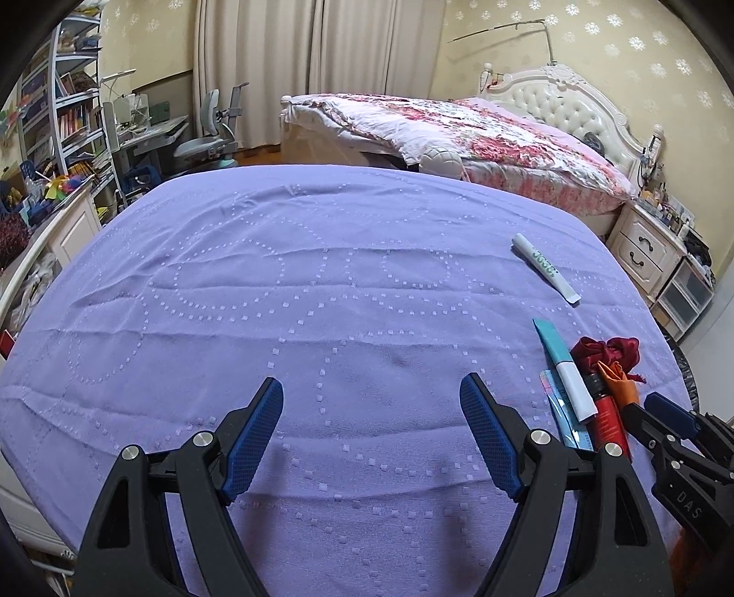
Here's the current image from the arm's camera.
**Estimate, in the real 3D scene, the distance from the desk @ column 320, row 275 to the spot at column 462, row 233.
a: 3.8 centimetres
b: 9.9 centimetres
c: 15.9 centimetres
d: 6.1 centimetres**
c

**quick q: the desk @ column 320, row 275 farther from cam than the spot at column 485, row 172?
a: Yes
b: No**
b

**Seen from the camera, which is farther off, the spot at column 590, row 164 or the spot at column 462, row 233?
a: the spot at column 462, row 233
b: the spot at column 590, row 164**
b

